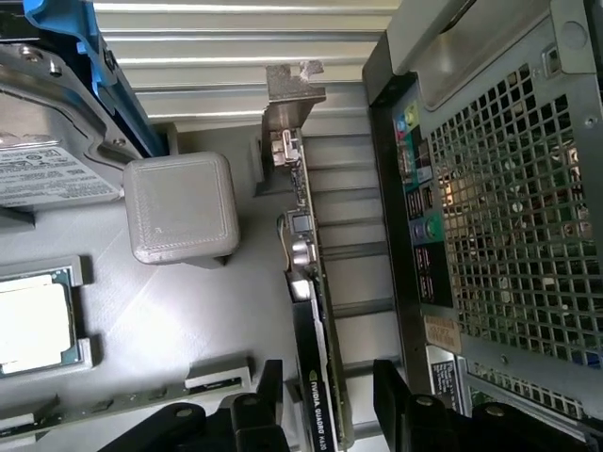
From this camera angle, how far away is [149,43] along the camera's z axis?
0.827 ft

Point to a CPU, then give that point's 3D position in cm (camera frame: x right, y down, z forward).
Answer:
(33,325), at (-14.8, 5.2, 20.2)

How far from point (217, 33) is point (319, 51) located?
74mm

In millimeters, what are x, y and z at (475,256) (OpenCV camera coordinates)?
(84, 13, 178)

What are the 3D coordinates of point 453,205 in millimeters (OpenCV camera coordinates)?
(79, -13, 191)

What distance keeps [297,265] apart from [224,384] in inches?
3.71

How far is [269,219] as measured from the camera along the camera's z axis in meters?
0.244

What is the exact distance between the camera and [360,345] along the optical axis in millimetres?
247

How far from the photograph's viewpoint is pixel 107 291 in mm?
223

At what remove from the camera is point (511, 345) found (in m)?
0.158

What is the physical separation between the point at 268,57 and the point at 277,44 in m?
0.013

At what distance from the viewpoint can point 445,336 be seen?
20.9cm

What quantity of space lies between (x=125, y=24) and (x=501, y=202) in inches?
10.27

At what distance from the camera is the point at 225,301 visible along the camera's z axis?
23.4cm

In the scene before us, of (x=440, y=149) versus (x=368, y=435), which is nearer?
(x=440, y=149)

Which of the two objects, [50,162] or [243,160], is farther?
[243,160]

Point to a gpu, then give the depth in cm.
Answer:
(301, 249), 16.5 cm

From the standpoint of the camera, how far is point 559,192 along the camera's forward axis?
0.128 m

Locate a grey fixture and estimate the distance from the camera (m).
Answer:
(189, 330), 0.228 m

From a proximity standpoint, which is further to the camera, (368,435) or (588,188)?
(368,435)
